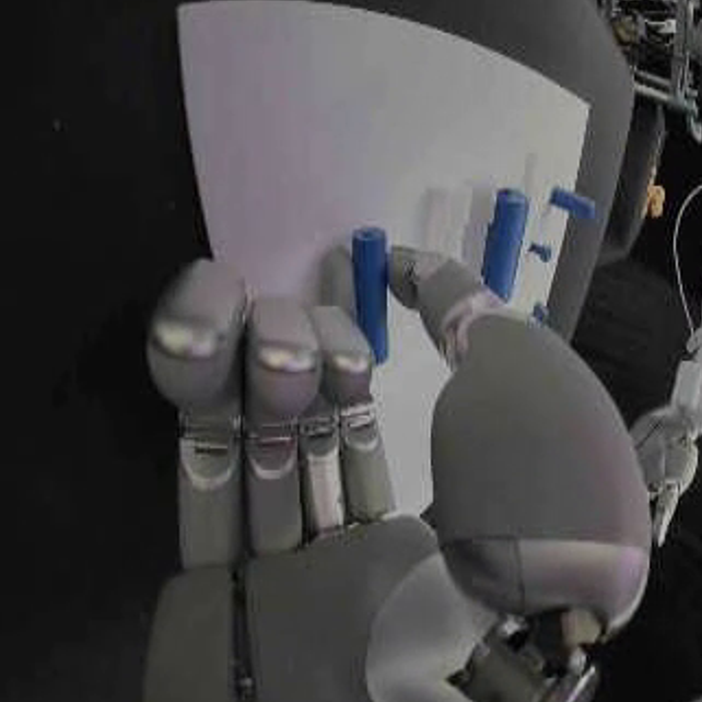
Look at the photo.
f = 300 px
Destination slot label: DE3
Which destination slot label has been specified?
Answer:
The specified destination slot label is DE3.
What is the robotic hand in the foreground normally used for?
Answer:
A robotic hand is normally used for grasping and manipulating objects.
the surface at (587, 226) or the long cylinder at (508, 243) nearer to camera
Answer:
The long cylinder at (508, 243).
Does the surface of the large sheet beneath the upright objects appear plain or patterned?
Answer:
The surface of the sheet appears plain, without any printed pattern.
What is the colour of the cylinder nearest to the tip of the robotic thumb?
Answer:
Blue
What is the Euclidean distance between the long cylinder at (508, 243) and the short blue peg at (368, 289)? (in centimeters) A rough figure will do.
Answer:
About 10 cm.
